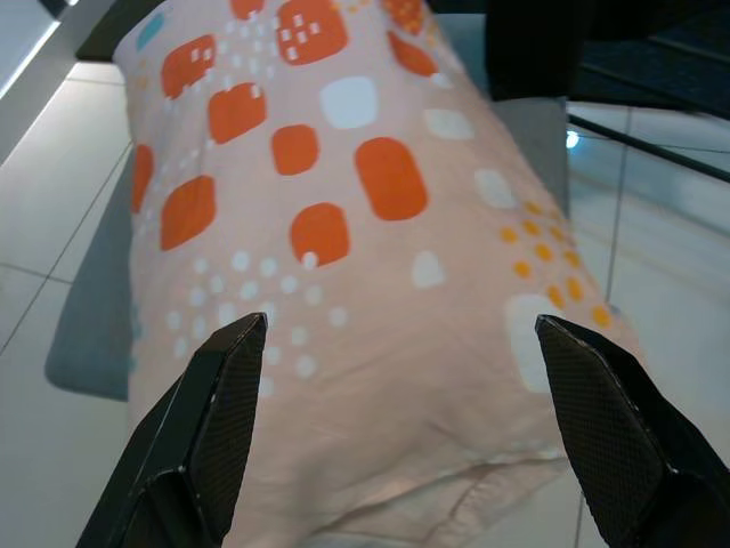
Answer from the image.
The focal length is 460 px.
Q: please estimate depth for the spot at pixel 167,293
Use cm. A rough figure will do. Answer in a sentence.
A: The spot at pixel 167,293 appears at a camera distance of 37cm.
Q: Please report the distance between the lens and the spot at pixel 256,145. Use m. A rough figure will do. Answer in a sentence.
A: The spot at pixel 256,145 sits 0.40m from the camera.
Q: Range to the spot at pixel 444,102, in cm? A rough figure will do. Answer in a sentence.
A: The range from the camera to the spot at pixel 444,102 is 43cm.
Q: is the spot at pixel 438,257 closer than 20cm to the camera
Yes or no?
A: No.
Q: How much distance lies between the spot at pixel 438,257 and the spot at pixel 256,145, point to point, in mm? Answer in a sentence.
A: Between the spot at pixel 438,257 and the spot at pixel 256,145, the distance is 184mm.
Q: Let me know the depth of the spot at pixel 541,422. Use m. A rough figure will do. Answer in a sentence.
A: The spot at pixel 541,422 appears at a camera distance of 0.35m.
